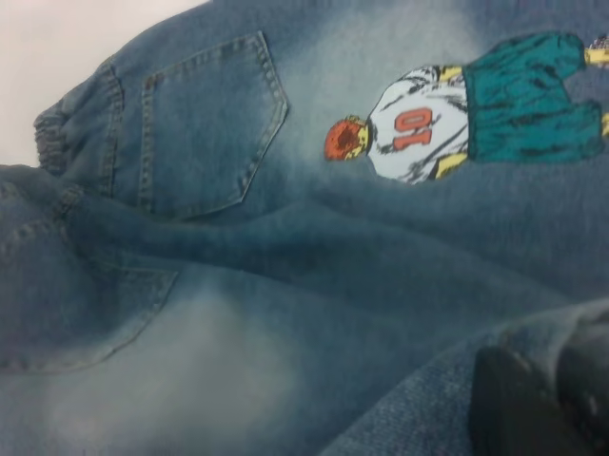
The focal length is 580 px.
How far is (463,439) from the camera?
11.6 cm

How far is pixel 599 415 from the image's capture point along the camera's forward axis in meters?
0.104
